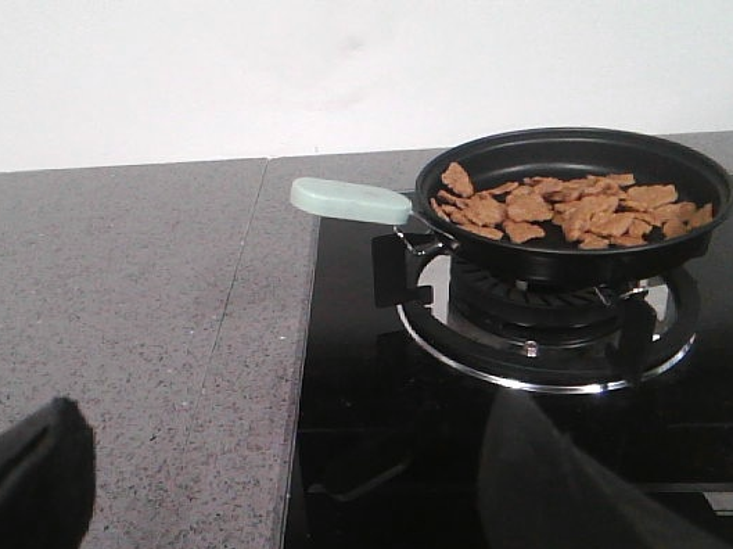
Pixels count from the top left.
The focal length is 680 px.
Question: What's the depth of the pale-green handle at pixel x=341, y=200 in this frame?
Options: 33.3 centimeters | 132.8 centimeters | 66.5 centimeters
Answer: 33.3 centimeters

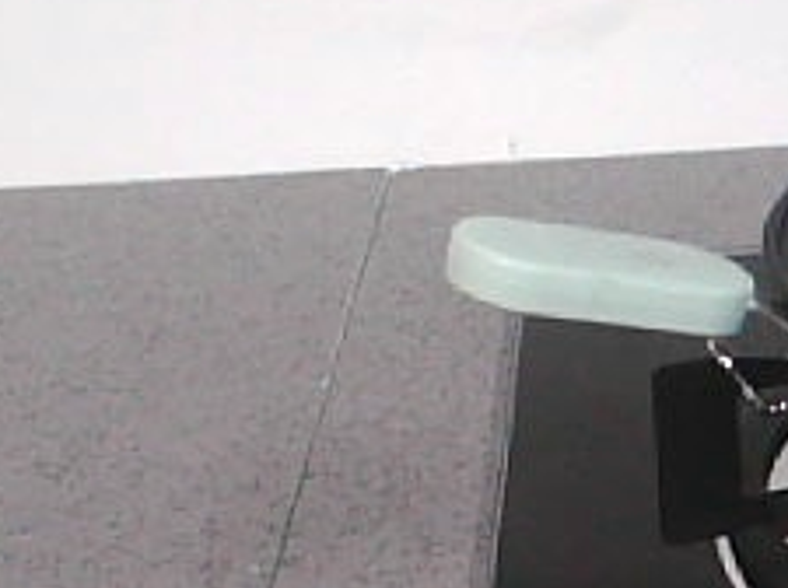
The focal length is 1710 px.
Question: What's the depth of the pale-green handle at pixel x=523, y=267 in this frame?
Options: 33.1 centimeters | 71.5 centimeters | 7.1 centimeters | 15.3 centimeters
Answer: 33.1 centimeters

